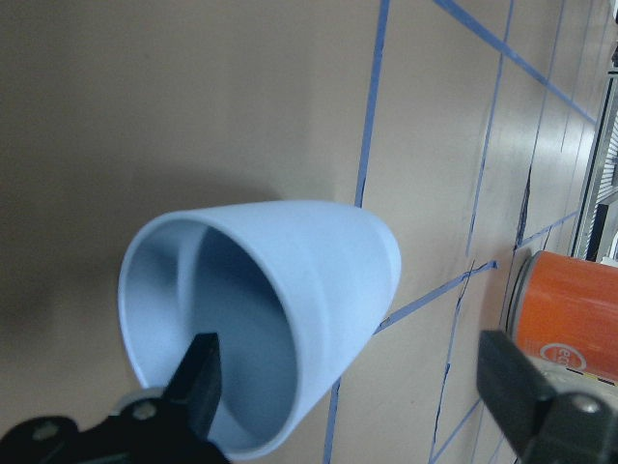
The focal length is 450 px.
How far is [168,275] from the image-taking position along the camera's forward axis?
171 millimetres

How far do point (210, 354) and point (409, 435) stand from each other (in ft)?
1.23

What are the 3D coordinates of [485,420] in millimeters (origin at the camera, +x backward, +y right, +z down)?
(-700, 272, 293)

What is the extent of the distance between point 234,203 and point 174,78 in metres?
0.06

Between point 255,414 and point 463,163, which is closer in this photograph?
point 255,414

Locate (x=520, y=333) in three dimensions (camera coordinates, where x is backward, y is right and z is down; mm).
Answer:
(-723, 338, 162)

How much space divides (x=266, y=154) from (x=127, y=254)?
7.9 cm

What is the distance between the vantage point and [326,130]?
0.24m

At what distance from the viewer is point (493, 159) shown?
0.50 metres

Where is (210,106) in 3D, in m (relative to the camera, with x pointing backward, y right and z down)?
(-0.176, -0.039, -0.050)

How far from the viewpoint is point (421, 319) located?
407 millimetres

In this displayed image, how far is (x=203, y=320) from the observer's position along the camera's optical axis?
0.619 ft

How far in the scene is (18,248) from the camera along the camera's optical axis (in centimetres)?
13.0

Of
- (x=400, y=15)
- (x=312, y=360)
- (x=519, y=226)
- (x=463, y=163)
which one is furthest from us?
(x=519, y=226)

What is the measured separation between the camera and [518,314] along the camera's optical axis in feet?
2.35

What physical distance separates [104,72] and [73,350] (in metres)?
0.09

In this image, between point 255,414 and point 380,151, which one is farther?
point 380,151

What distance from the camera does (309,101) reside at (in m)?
0.22

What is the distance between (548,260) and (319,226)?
0.69 m

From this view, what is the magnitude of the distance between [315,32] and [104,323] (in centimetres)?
16.1

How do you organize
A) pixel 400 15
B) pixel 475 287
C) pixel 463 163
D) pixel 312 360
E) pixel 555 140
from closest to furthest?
pixel 312 360 < pixel 400 15 < pixel 463 163 < pixel 475 287 < pixel 555 140

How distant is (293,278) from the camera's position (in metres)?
0.14

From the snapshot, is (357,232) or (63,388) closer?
(63,388)
